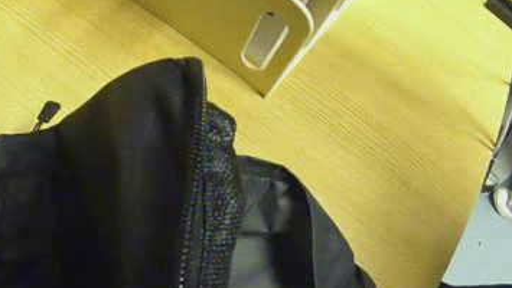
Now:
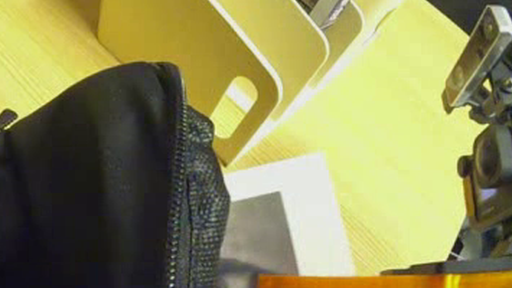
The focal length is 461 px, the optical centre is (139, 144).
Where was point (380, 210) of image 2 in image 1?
[419, 131]
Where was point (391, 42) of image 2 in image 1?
out of view
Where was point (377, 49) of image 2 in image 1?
out of view
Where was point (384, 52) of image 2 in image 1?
out of view
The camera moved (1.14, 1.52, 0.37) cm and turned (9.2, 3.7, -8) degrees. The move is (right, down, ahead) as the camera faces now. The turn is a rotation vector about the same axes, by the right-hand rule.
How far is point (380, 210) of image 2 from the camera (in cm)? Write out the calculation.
In image 1: (419, 131)
Lens distortion: too large to triangulate
Depth by eye: about 47.3 cm
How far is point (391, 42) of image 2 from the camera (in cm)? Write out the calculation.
In image 1: out of view, so can't triangulate
Depth by eye: about 65.7 cm
